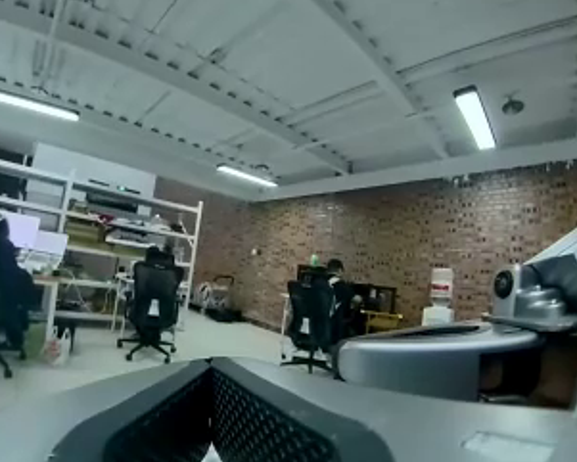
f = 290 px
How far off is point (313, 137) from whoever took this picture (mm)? around 3809 mm
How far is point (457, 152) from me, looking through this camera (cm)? around 368.3 cm
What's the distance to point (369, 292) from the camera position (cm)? around 372.8 cm
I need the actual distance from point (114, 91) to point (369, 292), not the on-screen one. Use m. around 3.895 m
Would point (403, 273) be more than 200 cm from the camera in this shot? yes
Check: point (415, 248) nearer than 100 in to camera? no
